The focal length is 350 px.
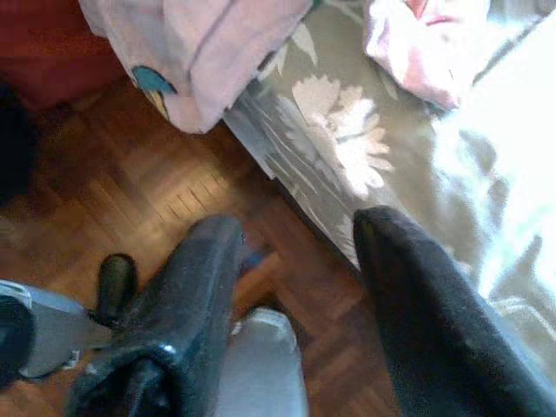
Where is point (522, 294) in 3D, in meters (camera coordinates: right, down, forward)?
(0.212, 0.077, 0.293)

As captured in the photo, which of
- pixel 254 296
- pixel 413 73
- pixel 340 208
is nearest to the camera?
pixel 413 73

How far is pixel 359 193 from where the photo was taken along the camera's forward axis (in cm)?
30.6

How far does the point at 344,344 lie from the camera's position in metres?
0.688

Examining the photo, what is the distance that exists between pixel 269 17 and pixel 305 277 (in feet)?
1.667

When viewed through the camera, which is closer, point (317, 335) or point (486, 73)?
point (486, 73)

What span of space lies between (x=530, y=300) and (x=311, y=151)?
0.743 feet

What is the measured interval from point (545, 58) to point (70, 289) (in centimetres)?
77.3

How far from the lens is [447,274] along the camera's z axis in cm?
6.5

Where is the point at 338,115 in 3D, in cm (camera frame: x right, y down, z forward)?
(5.3, -7.5, 29.0)

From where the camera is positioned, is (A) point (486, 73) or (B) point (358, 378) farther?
(B) point (358, 378)

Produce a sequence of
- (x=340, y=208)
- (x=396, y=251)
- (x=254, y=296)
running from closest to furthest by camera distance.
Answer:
(x=396, y=251) → (x=340, y=208) → (x=254, y=296)

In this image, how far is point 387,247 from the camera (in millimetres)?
80

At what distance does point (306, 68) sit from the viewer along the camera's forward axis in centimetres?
28.7

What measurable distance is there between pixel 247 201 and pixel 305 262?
6.63 inches

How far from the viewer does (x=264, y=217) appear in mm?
690

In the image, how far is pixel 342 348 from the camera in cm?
68.8

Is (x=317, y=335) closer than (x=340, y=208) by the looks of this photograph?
No

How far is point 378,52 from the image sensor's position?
0.260 meters

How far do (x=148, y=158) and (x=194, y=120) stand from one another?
357 mm

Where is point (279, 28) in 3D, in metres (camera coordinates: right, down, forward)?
(0.004, -0.145, 0.282)

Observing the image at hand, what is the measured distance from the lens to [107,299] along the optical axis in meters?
0.594

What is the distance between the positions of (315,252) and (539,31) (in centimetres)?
48.9
